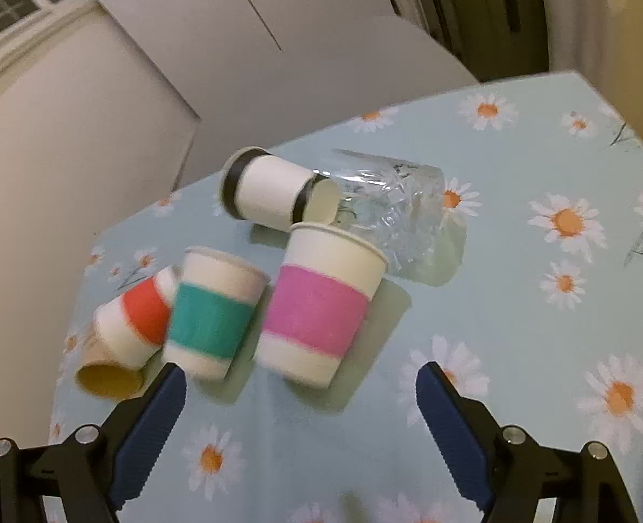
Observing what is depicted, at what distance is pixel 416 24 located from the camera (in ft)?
3.238

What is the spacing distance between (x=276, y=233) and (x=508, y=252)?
209 mm

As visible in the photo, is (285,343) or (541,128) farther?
(541,128)

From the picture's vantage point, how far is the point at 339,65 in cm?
54.1

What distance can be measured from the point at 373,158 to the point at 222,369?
7.57 inches

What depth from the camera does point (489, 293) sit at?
210 millimetres

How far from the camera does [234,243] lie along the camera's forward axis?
0.336 metres

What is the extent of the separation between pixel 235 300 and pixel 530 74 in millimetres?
1076

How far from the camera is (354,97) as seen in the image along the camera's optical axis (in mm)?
463

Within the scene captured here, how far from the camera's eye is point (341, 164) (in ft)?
0.757

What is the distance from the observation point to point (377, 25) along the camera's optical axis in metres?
0.591

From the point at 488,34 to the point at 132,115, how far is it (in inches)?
48.53

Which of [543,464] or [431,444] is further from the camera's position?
[431,444]

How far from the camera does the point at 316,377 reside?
19.1 centimetres

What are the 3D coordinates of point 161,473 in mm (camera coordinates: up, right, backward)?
(-190, -142, -229)

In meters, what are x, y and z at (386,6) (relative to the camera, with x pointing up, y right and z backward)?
(1.028, 0.280, -1.033)

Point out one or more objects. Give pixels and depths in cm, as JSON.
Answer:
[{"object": "pink-banded cup", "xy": [316, 309], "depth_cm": 19.2}]

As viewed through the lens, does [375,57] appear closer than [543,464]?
No
